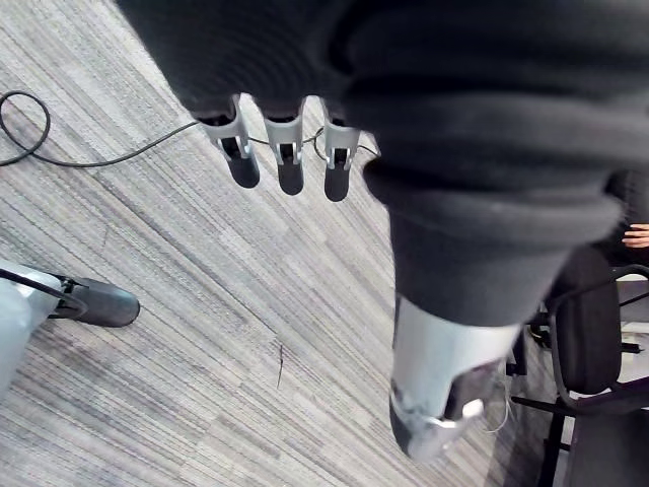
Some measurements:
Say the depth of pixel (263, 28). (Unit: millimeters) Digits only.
57
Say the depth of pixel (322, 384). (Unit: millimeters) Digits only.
766
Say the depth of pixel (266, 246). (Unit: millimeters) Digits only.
712
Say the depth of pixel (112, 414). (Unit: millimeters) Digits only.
520
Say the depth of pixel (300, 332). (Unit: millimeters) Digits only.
744
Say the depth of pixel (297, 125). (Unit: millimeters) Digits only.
134
